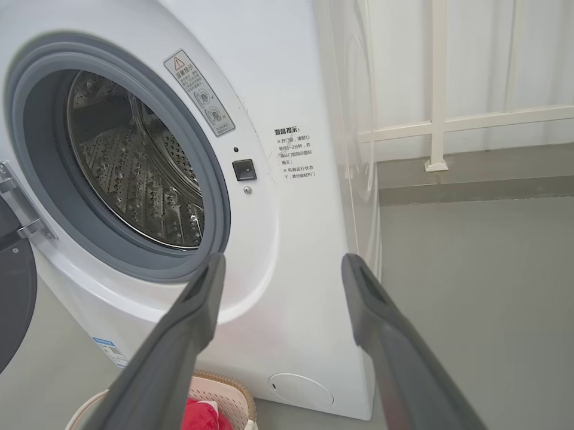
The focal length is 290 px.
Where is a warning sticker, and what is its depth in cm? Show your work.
Position in the image: (180, 64)
Endpoints: (172, 55), (228, 131)
Apparent size = √((228 - 172)² + (131 - 55)²) = 94 px
Physical size ≈ 8.2 cm
Distance = focal length × physical size / apparent size = 290 × 8.2 / 94 = 25.3 cm
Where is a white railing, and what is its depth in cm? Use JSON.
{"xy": [440, 126], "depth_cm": 88.8}
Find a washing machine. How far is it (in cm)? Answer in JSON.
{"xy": [127, 130], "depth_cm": 65.9}
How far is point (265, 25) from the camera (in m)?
0.207
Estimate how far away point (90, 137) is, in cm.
51.7
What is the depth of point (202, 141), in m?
0.296
